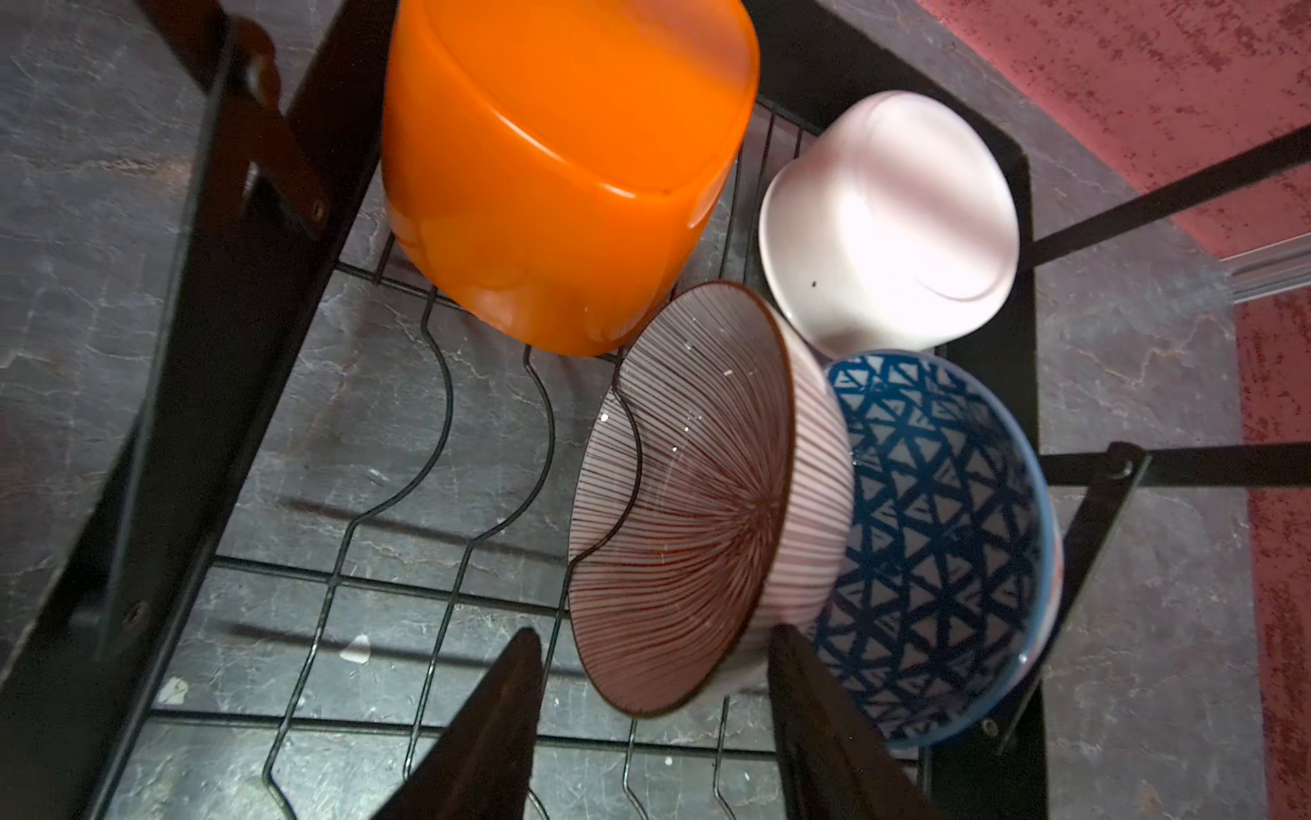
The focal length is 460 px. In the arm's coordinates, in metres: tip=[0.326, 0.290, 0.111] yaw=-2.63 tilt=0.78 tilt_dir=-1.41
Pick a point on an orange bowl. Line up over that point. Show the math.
Orange bowl: at (562, 165)
Where the gripper would land: (591, 615)
Offset right in the picture ≈ -0.026 m
Offset up in the picture ≈ 0.099 m
Picture right, in the arm's axes = (cos(yaw), sin(yaw)) = (cos(-2.63), sin(-2.63)) = (-0.872, -0.490)
Picture up, in the arm's axes = (-sin(yaw), cos(yaw)) = (0.490, -0.872)
Move = offset right × picture right + offset up × picture up = -0.026 × (-0.872, -0.490) + 0.099 × (0.490, -0.872) = (0.071, -0.074) m
Target = tip + move = (0.326, 0.290) + (0.071, -0.074) = (0.397, 0.216) m
Length of the move = √(0.071² + (-0.074)²) = 0.103 m
Lined up already (within 0.02 m)? 0.103 ≥ 0.02, so no
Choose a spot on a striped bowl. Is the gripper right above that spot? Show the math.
Striped bowl: at (695, 497)
Where the gripper would land: (591, 615)
Offset right in the picture ≈ 0.038 m
Offset up in the picture ≈ 0.036 m
Picture right, in the arm's axes = (cos(yaw), sin(yaw)) = (cos(-2.63), sin(-2.63)) = (-0.872, -0.490)
Picture up, in the arm's axes = (-sin(yaw), cos(yaw)) = (0.490, -0.872)
Move = offset right × picture right + offset up × picture up = 0.038 × (-0.872, -0.490) + 0.036 × (0.490, -0.872) = (-0.015, -0.050) m
Target = tip + move = (0.326, 0.290) + (-0.015, -0.050) = (0.311, 0.240) m
Length of the move = √((-0.015)² + (-0.050)²) = 0.052 m
Lined up (within 0.02 m)? 0.052 ≥ 0.02, so no
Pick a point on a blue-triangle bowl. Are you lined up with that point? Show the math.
Blue-triangle bowl: at (944, 539)
Where the gripper would land: (591, 615)
Offset right in the picture ≈ 0.122 m
Offset up in the picture ≈ 0.022 m
Picture right, in the arm's axes = (cos(yaw), sin(yaw)) = (cos(-2.63), sin(-2.63)) = (-0.872, -0.490)
Picture up, in the arm's axes = (-sin(yaw), cos(yaw)) = (0.490, -0.872)
Move = offset right × picture right + offset up × picture up = 0.122 × (-0.872, -0.490) + 0.022 × (0.490, -0.872) = (-0.096, -0.079) m
Target = tip + move = (0.326, 0.290) + (-0.096, -0.079) = (0.230, 0.211) m
Length of the move = √((-0.096)² + (-0.079)²) = 0.124 m
Lined up (within 0.02 m)? 0.124 ≥ 0.02, so no
